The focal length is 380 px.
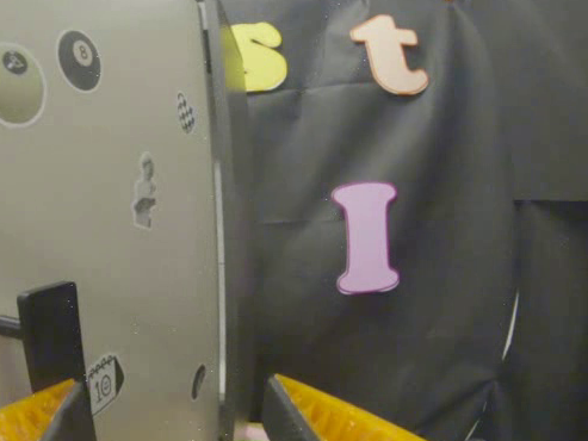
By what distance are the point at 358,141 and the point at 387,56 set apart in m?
0.311

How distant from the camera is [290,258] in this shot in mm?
983

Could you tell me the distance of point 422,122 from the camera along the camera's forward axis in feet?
3.226

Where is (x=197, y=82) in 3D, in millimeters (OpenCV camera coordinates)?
(-100, -182, 405)

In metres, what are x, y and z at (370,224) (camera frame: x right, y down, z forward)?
(0.199, 0.011, 0.978)

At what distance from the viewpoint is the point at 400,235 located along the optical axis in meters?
0.991

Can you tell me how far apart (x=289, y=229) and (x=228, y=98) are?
1.923 ft

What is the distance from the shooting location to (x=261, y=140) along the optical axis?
0.978 m

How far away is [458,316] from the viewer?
1.000m

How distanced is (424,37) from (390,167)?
48.6cm

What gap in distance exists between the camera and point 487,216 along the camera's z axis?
38.96 inches

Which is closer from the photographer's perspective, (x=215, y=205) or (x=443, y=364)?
(x=215, y=205)

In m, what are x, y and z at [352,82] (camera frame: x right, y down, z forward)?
(0.185, -0.419, 0.981)

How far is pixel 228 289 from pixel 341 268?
23.09 inches

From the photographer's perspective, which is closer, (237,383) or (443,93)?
(237,383)

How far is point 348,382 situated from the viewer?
101.0 centimetres

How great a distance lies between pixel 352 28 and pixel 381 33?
86 millimetres

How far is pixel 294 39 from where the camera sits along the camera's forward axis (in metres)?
0.982

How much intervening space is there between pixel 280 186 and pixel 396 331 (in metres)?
0.551

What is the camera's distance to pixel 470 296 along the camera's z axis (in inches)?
39.25

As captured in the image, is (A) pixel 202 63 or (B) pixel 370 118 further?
(B) pixel 370 118
